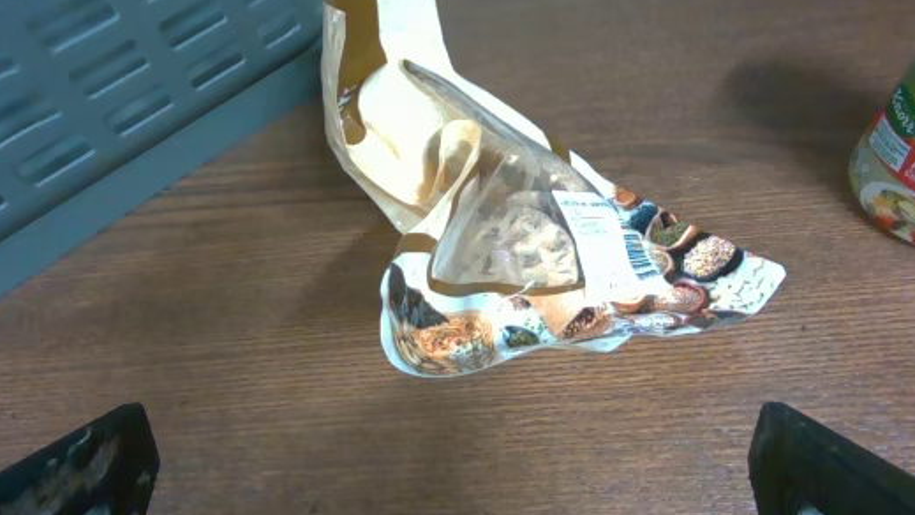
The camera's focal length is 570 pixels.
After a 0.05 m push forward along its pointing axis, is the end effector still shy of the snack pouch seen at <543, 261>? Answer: Yes
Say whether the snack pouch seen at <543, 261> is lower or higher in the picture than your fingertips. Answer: Higher
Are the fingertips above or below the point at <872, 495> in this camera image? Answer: Above
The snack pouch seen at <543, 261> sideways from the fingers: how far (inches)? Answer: right by 1
